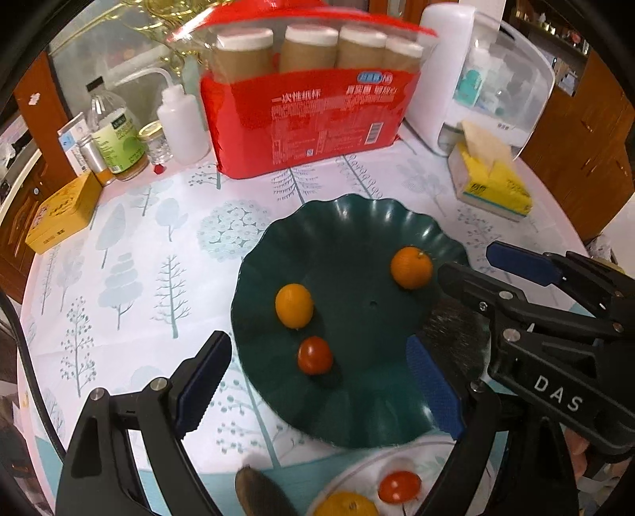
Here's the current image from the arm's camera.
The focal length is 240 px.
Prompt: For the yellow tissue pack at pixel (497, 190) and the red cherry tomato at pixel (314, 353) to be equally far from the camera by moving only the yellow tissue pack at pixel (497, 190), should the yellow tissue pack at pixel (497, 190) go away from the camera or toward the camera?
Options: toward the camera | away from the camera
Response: toward the camera

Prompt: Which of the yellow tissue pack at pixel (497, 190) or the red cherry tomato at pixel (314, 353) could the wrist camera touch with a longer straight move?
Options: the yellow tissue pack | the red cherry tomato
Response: the yellow tissue pack

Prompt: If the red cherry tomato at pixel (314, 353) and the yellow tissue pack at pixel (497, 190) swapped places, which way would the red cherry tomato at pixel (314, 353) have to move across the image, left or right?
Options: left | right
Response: right

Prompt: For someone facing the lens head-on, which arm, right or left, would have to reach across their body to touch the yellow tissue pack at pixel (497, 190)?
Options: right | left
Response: right

